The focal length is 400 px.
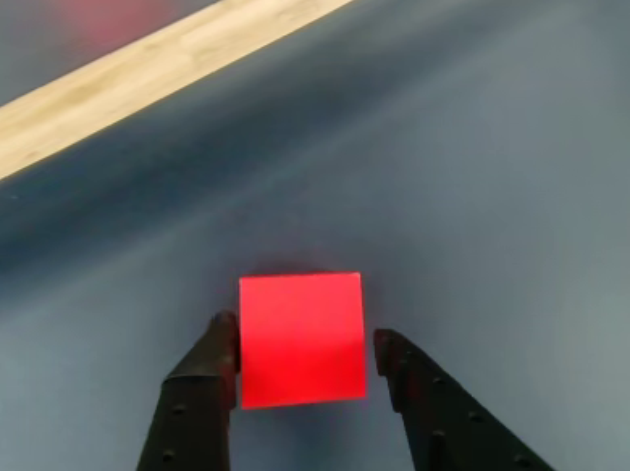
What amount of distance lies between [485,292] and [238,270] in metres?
0.094

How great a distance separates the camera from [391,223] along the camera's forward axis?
0.502ft

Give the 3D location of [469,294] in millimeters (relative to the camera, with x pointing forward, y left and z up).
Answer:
(154, -58, -22)

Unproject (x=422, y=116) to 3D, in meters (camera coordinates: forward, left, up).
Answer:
(0.156, -0.042, 0.047)

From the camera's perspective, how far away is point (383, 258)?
0.152 meters

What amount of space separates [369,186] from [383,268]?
3.2cm

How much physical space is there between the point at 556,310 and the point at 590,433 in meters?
0.045

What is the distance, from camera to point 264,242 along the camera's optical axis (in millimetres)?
148

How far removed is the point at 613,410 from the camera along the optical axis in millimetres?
154

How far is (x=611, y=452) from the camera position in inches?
6.01

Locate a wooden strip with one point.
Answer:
(205, 33)

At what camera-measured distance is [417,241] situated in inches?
6.04

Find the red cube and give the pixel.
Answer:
(301,339)

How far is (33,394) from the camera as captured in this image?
13.6cm

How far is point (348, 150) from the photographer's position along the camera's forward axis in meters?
0.153

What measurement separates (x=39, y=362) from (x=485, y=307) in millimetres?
161
